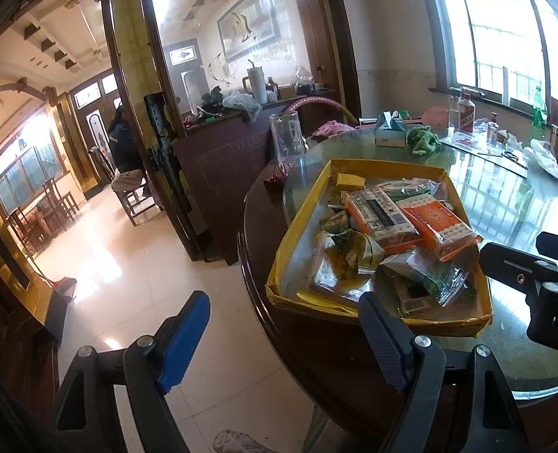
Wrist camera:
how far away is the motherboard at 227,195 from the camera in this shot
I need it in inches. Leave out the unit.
not in the image
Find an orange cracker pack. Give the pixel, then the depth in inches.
440,225, 8.8 inches
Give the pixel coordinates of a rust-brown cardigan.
not found
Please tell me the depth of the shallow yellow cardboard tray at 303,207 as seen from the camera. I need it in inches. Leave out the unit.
12.6
